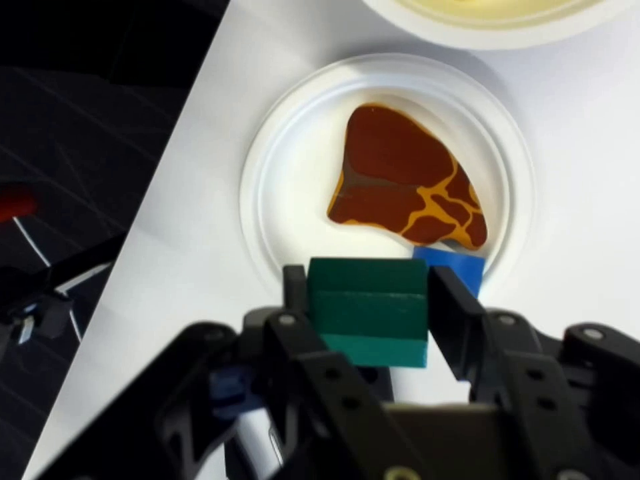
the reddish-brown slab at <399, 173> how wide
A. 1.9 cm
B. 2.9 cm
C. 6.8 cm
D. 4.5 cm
C
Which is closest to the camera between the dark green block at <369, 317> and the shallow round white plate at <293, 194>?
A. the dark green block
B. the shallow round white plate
A
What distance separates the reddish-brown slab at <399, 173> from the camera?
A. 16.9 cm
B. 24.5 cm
B
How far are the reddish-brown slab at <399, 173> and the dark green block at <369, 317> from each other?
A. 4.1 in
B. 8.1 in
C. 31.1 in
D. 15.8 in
A
